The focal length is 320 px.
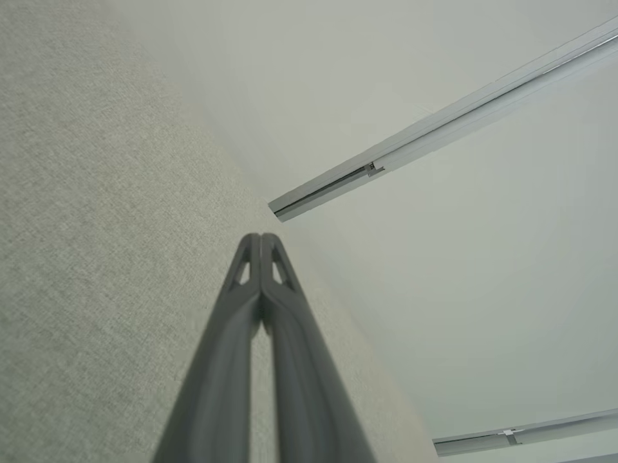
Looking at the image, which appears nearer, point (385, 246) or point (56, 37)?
point (56, 37)

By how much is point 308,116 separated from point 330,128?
52 mm

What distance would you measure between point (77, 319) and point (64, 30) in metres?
0.235

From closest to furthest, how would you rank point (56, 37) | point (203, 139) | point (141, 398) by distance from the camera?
point (141, 398) → point (56, 37) → point (203, 139)

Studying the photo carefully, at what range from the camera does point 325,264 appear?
830mm

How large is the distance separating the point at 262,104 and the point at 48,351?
587mm

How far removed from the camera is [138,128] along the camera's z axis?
0.244 meters

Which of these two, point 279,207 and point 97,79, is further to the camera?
point 279,207

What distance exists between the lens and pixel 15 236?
0.130 meters

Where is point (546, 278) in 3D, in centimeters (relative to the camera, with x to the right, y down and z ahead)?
(55.0, 10.9, 79.4)

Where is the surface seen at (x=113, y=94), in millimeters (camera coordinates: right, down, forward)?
(-159, -113, 235)

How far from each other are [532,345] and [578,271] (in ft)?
0.812

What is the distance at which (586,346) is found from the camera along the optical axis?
34.80 inches

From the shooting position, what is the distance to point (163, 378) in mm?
170

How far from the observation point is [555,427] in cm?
104.2

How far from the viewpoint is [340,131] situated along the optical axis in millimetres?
646

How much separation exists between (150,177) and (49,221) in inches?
3.62

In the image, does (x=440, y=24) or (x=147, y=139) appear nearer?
(x=147, y=139)

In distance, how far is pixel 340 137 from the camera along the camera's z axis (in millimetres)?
652

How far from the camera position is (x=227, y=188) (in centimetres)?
33.7

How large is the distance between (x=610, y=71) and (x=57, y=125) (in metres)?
0.812

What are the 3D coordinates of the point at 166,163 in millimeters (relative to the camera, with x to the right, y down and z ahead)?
(-121, -58, 255)

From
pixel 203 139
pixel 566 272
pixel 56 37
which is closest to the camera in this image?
pixel 56 37
